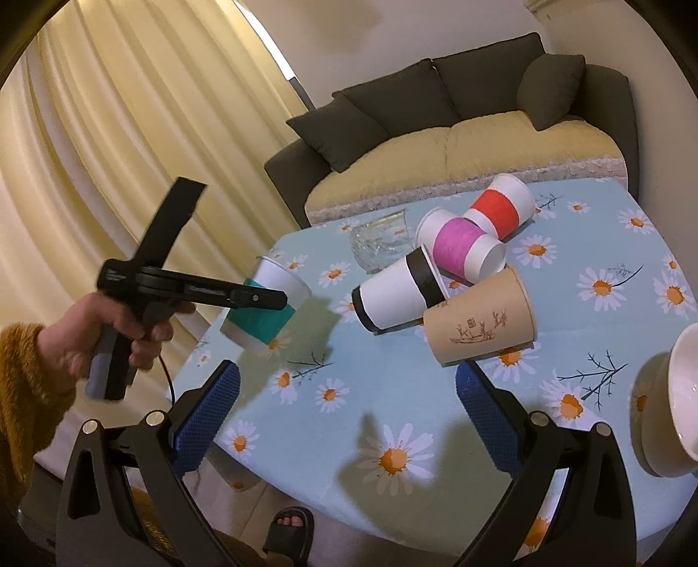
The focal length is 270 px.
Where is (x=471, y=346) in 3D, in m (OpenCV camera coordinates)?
(0.098, 0.045, 0.192)

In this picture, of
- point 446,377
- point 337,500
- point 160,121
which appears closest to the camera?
point 337,500

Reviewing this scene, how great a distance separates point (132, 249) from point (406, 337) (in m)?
0.877

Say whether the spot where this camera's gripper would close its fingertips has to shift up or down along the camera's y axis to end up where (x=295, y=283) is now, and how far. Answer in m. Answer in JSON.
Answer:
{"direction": "up", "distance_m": 0.044}

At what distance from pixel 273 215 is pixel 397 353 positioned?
44.29 inches

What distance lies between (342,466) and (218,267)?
0.979 m

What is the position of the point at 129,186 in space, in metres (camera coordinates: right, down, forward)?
(-0.772, -0.367, 0.662)

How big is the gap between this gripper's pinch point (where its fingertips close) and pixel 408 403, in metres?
0.123

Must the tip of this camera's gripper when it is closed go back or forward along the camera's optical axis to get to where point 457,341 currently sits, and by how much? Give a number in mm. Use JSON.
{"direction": "forward", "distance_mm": 66}

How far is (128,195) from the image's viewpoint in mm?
661

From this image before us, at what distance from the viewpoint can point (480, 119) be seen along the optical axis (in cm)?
81.6

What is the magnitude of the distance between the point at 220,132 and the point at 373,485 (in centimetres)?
132.2

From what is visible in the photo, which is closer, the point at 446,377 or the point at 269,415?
the point at 446,377

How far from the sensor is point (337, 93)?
108.2 cm

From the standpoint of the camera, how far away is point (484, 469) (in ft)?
0.470

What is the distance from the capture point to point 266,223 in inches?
47.26

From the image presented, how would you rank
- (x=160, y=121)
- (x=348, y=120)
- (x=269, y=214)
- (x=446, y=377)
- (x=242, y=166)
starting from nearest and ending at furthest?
(x=446, y=377) → (x=160, y=121) → (x=348, y=120) → (x=242, y=166) → (x=269, y=214)

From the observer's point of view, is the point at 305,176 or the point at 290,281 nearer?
the point at 290,281

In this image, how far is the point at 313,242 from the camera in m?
0.575

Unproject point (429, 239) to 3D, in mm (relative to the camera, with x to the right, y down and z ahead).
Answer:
(93, -57, 286)

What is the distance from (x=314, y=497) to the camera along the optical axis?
7.24 inches

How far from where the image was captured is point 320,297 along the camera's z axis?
1.334 ft

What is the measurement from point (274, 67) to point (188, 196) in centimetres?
169.8

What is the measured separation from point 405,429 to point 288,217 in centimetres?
123.7

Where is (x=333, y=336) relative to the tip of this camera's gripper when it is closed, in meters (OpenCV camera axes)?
(-0.018, 0.022, 0.201)

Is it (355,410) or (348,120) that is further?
(348,120)

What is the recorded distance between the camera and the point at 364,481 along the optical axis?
0.588 feet
